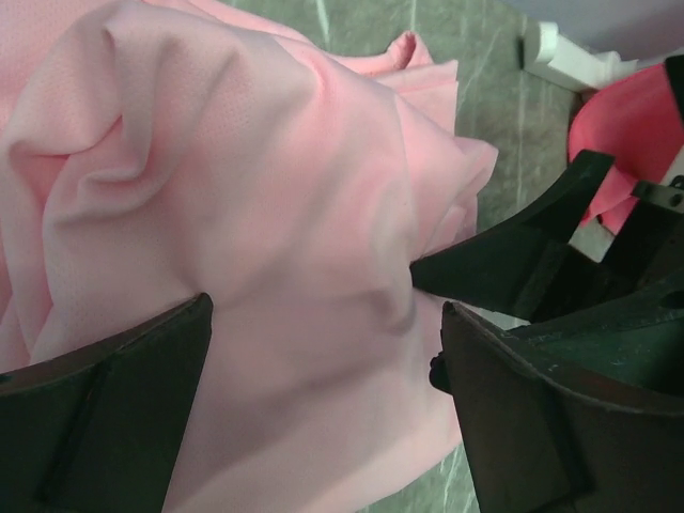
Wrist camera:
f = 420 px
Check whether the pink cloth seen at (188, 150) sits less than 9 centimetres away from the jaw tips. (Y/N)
Y

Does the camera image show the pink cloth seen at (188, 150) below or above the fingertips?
above

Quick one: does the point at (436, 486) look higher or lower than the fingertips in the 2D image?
lower

